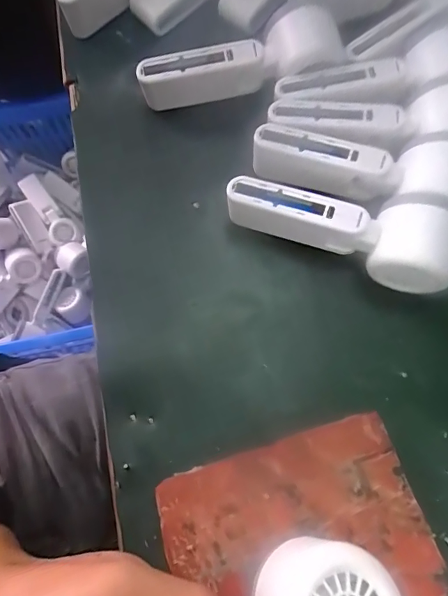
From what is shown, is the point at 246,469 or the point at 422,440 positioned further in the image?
the point at 422,440

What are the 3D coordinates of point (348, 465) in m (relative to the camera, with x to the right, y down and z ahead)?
(0.074, 0.099, 0.249)

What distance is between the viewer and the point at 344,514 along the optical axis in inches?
9.49

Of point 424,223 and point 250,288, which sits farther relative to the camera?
point 250,288

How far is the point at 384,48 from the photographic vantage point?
33.1cm

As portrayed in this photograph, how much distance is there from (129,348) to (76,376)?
17.8 cm

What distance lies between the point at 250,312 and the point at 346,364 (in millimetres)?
79

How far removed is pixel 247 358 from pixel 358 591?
0.156 metres

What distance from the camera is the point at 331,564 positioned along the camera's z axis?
0.186 m

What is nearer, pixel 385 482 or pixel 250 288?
pixel 385 482

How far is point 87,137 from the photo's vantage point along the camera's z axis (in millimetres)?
369

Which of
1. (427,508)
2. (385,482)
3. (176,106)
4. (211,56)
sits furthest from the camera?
(176,106)

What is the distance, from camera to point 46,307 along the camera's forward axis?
0.751 meters

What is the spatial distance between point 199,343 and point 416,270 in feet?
0.535

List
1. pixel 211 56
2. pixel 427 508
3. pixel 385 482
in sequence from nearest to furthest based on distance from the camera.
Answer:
pixel 385 482 < pixel 427 508 < pixel 211 56

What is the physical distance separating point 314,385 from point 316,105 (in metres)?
0.211

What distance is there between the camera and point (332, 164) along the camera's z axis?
1.004 feet

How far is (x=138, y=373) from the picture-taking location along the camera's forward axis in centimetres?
30.8

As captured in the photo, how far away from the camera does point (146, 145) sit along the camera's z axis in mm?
381

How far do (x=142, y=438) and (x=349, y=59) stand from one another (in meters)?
0.327

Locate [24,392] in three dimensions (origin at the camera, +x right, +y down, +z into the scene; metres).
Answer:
(-0.213, 0.101, 0.445)

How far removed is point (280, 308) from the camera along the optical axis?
31.5 centimetres

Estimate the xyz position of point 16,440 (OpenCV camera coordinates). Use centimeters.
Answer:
(-20.2, 13.9, 40.6)
